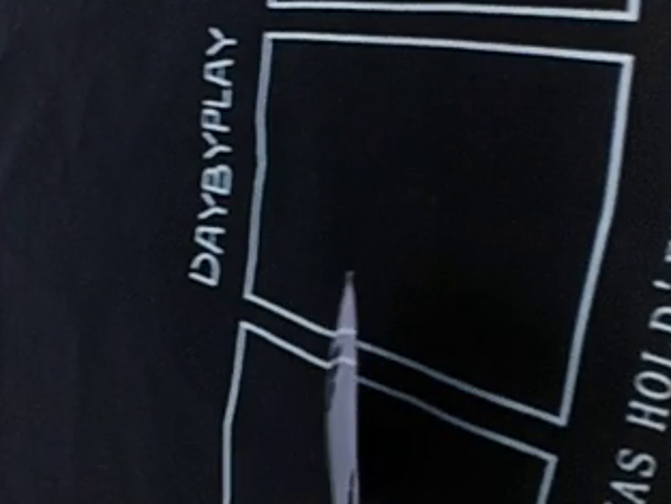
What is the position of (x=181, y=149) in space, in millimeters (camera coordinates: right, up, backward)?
(-46, 30, -211)

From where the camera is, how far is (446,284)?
5.88 inches

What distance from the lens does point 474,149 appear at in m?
0.143

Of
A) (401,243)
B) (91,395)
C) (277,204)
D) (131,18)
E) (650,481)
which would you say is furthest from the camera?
(91,395)

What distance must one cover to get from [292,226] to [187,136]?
0.052 m

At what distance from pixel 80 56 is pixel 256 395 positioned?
0.483 feet

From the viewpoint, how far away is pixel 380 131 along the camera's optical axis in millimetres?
160

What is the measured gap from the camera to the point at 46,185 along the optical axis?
0.910ft

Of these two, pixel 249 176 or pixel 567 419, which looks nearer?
pixel 567 419

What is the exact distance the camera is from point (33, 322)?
0.959 ft

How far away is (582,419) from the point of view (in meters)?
0.129

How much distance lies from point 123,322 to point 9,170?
117 millimetres

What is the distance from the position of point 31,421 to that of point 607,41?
284 mm

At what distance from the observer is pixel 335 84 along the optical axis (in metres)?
0.168

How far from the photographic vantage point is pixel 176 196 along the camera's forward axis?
0.214 metres

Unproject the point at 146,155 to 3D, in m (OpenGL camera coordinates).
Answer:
(-0.060, 0.030, -0.225)

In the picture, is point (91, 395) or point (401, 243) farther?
point (91, 395)

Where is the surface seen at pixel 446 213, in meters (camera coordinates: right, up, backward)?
(0.023, 0.008, -0.149)

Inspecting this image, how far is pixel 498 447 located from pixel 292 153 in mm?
85

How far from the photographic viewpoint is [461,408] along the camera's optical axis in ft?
0.487

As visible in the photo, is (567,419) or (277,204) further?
(277,204)

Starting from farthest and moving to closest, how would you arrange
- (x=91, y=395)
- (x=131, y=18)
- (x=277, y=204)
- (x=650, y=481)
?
1. (x=91, y=395)
2. (x=131, y=18)
3. (x=277, y=204)
4. (x=650, y=481)

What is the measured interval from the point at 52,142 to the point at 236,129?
11.7 centimetres
